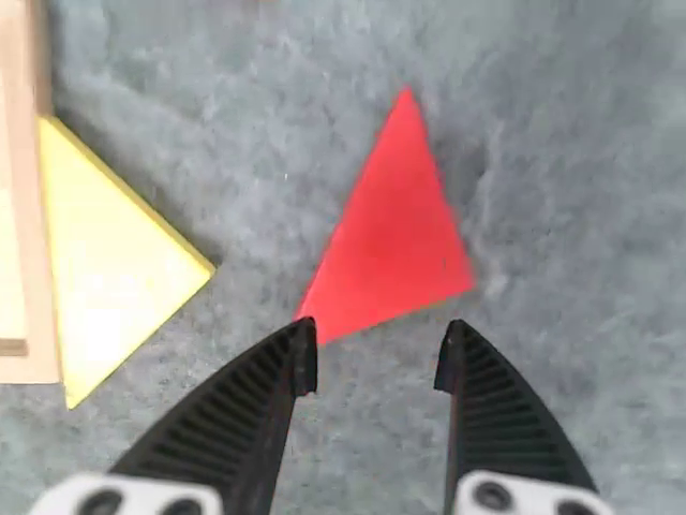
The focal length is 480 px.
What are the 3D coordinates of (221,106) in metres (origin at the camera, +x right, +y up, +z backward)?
(-0.042, 0.048, -0.155)

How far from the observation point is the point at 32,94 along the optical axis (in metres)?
0.145

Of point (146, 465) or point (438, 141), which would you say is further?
point (438, 141)

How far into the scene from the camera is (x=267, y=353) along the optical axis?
111 mm

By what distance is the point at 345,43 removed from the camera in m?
0.152

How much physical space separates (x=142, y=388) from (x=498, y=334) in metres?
0.129

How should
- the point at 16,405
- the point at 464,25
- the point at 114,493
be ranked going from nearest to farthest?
the point at 114,493 → the point at 464,25 → the point at 16,405

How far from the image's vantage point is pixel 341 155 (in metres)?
0.159

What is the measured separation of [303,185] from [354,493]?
0.383ft

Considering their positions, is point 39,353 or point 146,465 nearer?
point 146,465

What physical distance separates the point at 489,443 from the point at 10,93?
0.160 meters

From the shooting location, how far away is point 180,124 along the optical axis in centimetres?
15.6

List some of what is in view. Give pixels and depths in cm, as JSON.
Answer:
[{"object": "yellow triangle", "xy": [108, 275], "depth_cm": 15.6}, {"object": "red triangle", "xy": [396, 232], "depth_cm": 16.4}]

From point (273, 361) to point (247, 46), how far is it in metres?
0.100

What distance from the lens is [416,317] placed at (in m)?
0.171

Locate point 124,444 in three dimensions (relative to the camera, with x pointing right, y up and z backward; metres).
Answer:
(-0.084, -0.068, -0.178)

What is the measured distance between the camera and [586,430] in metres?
0.182

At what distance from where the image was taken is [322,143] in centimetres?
15.8
